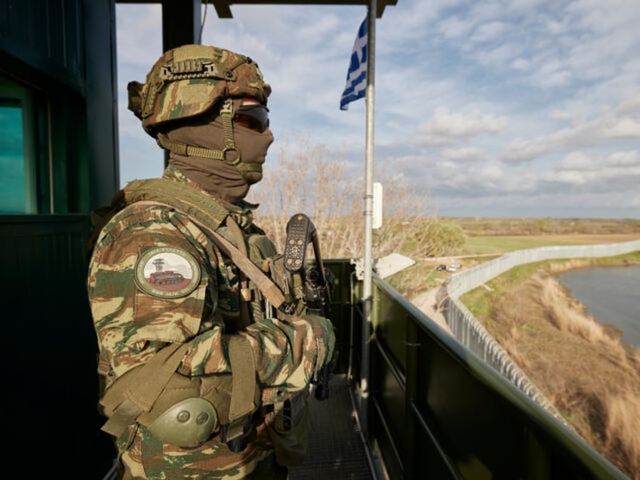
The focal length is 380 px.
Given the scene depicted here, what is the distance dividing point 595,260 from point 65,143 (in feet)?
112

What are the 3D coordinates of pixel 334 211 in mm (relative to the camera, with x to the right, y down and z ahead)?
(515, -991, 13219)

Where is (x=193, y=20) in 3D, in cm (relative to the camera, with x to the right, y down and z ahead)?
(-115, -200, 345)

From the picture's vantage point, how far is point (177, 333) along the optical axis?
3.68ft

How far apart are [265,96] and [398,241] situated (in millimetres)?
13205

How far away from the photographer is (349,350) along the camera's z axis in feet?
14.3

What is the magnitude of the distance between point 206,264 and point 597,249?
117ft

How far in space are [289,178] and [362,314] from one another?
9441 millimetres

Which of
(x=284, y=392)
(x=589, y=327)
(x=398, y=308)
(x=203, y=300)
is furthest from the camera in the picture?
(x=589, y=327)

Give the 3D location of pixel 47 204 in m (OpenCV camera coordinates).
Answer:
(-1.75, -0.23, 2.42)

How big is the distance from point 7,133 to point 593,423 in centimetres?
2439

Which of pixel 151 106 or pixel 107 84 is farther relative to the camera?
pixel 107 84

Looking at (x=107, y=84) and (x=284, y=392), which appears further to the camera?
(x=107, y=84)

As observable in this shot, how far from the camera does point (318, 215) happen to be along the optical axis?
13.1 meters

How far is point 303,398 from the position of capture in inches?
77.6

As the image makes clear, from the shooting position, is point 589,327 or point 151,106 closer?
point 151,106

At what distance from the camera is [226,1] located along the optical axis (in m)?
3.73

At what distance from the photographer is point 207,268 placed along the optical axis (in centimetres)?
136

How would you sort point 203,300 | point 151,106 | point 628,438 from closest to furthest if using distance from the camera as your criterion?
point 203,300, point 151,106, point 628,438

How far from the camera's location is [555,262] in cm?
3506

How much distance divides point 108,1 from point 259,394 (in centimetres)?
308

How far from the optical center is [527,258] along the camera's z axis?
3631cm

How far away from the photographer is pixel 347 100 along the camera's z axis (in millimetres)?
4066
